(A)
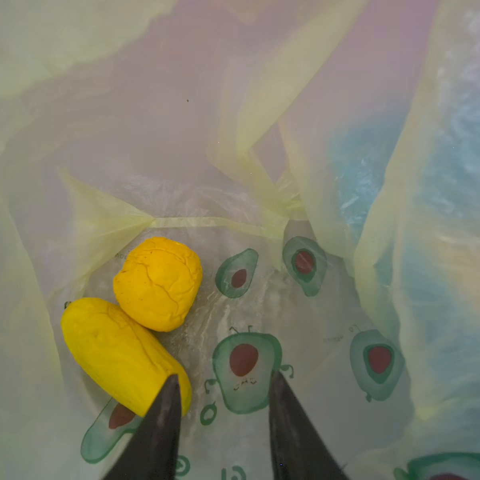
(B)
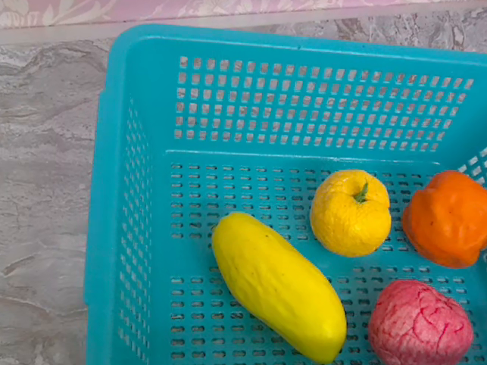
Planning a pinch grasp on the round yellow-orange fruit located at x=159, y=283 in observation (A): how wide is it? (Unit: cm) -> About 6.2 cm across.
